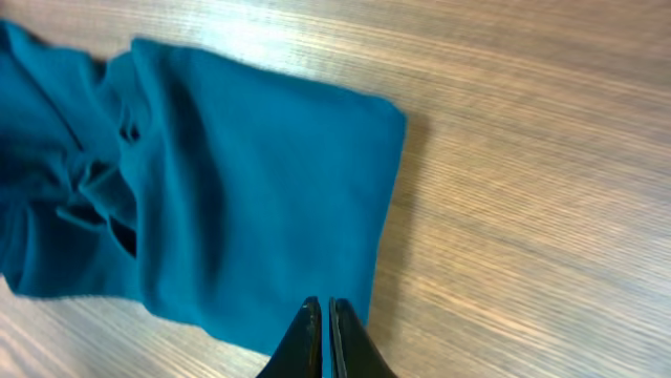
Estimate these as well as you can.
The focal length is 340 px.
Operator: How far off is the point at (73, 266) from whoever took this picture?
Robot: ~0.299 m.
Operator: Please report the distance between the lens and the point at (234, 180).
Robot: ~0.249 m.
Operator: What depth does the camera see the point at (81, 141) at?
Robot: ~0.297 m.
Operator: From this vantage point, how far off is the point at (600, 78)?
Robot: ~0.175 m.
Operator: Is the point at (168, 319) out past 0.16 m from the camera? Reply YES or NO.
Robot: YES.
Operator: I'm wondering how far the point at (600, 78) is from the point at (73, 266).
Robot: ~0.409 m.
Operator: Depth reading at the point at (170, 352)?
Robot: ~0.286 m.
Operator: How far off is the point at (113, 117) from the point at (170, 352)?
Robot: ~0.202 m.
